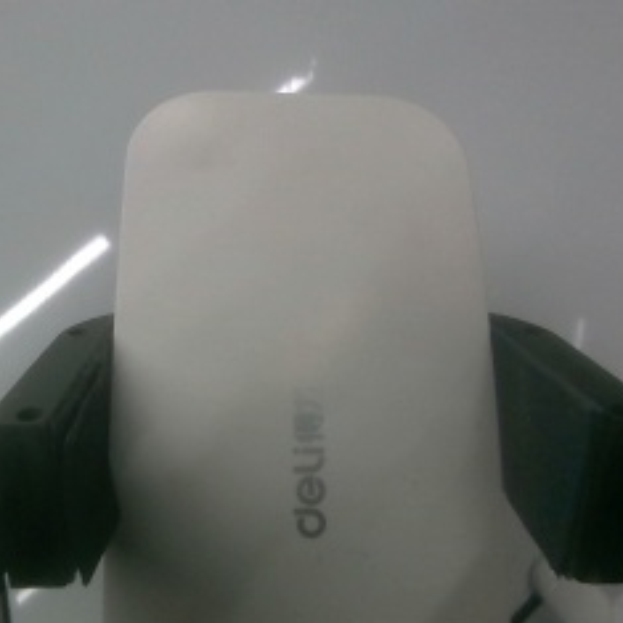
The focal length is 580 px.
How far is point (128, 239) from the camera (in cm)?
9.5
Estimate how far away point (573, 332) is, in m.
0.149
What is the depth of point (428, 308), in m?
0.094
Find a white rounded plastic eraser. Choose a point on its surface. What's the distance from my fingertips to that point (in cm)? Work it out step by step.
Where the fingertips would meet: pixel (293, 356), depth ~ 11.4 cm
White rounded plastic eraser: pixel (303, 430), depth ~ 8.8 cm
Ahead = object depth - fingertip depth = 8.8 - 11.4 = -2.6 cm
Right of the fingertips ~ -0.1 cm
Down from the fingertips ~ 1.0 cm
Straight-line distance = sqrt(ahead**2 + right**2 + down**2) = sqrt((-2.6)**2 + (-0.1)**2 + 1.0**2) = 2.8 cm
